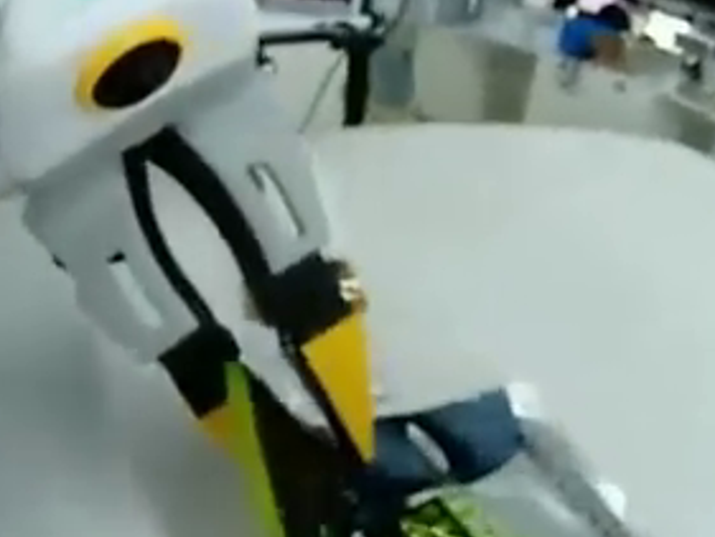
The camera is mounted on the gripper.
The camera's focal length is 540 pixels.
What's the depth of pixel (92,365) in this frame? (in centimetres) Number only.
24
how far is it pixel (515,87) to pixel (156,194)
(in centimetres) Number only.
296
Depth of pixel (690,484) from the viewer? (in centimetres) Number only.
19
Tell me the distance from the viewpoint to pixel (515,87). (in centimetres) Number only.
299
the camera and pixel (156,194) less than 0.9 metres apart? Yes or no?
Yes.
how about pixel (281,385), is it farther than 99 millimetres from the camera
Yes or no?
Yes.
